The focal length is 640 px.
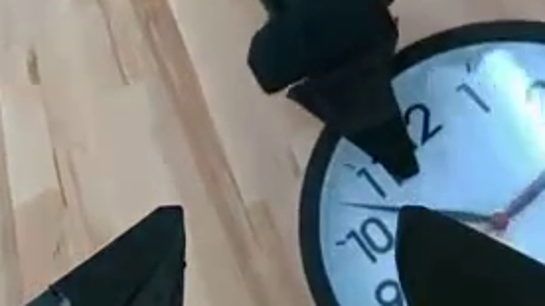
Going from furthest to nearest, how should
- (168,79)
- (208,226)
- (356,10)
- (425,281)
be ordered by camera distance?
1. (168,79)
2. (208,226)
3. (356,10)
4. (425,281)

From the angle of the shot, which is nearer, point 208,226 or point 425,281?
point 425,281

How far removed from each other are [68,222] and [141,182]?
6.5 centimetres

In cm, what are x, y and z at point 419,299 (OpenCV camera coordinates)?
(2.2, 2.2, 10.0)

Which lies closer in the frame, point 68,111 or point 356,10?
point 356,10

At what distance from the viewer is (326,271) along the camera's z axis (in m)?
0.327

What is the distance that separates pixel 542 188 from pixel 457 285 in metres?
0.252

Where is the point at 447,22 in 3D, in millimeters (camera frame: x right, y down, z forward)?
(118, -89, 441)

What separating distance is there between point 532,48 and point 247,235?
20.4 cm

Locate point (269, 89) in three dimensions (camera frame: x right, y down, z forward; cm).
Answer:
(-0.2, -3.0, 30.6)

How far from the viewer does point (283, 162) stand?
1.431 ft

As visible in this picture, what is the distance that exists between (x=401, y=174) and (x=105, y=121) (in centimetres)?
27.1

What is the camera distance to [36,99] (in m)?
0.550

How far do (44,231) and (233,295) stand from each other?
0.169 metres

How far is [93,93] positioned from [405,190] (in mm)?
298

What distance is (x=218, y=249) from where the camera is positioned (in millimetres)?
423

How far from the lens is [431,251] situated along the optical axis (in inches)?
3.72

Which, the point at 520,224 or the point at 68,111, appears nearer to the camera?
the point at 520,224

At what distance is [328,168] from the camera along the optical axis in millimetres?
342

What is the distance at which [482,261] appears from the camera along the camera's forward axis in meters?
0.085

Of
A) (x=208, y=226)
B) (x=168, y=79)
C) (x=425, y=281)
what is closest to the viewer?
(x=425, y=281)

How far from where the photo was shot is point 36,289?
1.503ft

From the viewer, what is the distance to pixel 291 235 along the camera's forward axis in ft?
1.343
